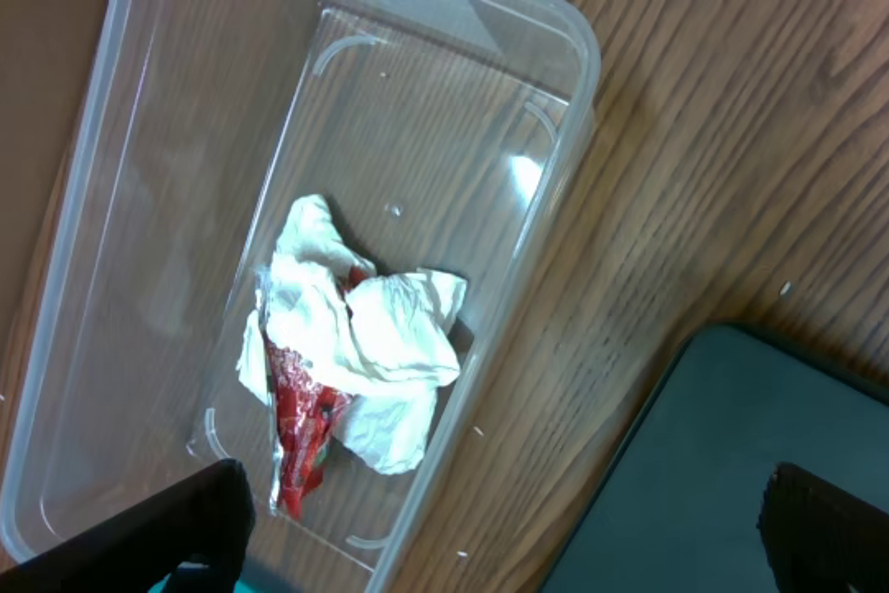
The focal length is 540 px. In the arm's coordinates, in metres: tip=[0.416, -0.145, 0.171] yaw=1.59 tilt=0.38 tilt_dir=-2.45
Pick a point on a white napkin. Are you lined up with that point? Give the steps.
White napkin: at (379, 354)
Spot straight below the gripper: (593, 319)
Error right in the picture ≈ -0.100 m
Error up in the picture ≈ -0.016 m
Picture right, in the arm's axes = (cos(yaw), sin(yaw)) = (cos(1.59), sin(1.59)) = (-0.019, 1.000)
Picture up, in the arm's axes = (-sin(yaw), cos(yaw)) = (-1.000, -0.019)
Move = error right × picture right + error up × picture up = -0.100 × (-0.019, 1.000) + (-0.016) × (-1.000, -0.019) = (0.018, -0.100) m
Target = tip + move = (0.416, -0.145) + (0.018, -0.100) = (0.434, -0.245) m
Length of the move = √(0.018² + (-0.100)²) = 0.102 m
Lined up (within 0.02 m)? 0.102 ≥ 0.02, so no
